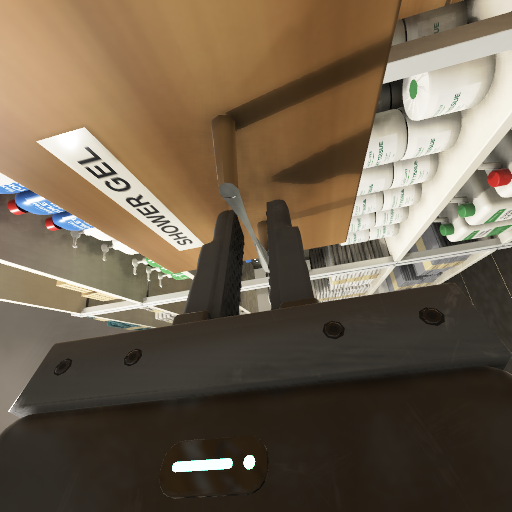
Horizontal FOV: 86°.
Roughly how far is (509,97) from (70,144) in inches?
23.21

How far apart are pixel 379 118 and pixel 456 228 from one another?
600 millimetres

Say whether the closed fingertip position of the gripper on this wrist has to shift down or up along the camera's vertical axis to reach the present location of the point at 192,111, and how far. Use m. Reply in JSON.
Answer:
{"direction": "up", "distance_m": 0.035}

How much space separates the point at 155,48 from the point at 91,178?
0.073 metres

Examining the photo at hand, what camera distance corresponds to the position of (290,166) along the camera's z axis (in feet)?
0.452

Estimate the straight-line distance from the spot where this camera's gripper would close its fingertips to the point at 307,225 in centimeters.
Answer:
6.1

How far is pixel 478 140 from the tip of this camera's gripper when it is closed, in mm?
567

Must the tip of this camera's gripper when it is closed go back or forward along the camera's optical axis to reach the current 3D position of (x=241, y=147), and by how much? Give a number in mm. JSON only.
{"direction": "back", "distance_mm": 31}

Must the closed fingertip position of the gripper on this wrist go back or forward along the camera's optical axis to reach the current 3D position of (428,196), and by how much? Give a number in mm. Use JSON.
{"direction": "forward", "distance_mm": 560}

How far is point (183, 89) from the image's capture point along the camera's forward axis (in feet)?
0.310

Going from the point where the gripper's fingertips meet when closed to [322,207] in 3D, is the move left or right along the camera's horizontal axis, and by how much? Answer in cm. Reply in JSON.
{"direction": "right", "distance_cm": 4.4}

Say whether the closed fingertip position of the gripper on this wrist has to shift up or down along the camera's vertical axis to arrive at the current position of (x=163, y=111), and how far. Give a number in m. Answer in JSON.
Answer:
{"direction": "up", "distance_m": 0.034}

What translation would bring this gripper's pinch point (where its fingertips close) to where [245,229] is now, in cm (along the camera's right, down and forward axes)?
(-0.7, 0.1, 4.3)

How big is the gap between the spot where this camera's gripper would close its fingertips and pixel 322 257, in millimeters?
1552

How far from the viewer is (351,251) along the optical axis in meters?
1.230

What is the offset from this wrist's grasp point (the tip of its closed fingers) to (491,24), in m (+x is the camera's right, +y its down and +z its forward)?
(0.270, -0.245, 0.157)

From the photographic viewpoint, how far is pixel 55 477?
0.051 metres

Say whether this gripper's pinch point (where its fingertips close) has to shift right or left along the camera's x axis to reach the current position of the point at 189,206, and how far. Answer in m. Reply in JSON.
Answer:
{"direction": "left", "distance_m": 0.039}

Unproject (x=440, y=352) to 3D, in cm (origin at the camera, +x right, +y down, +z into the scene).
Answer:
(3.5, 1.9, 5.2)

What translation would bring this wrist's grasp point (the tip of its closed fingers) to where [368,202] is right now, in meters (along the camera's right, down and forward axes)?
(0.317, -0.130, 0.611)
